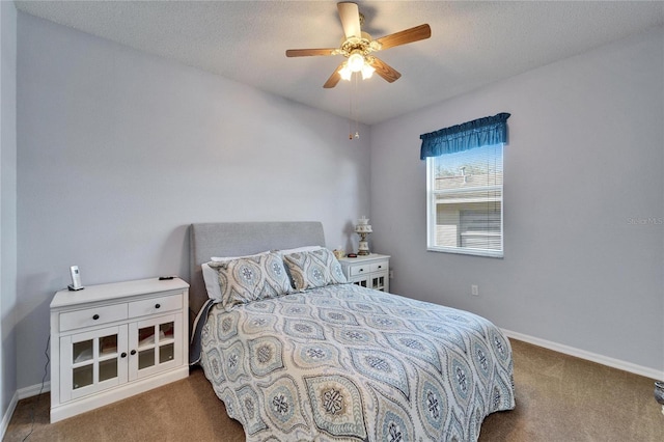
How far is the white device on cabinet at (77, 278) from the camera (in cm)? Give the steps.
Edges: (71, 265), (78, 290)
Physical size ~ 18.6 cm
Size in the image = sqrt((78 - 71)**2 + (290 - 265)**2) = 26 px
Focal length ~ 290 px
Distance = focal length * physical size / size in the image = 290 * 18.6 / 26 = 207.5 cm
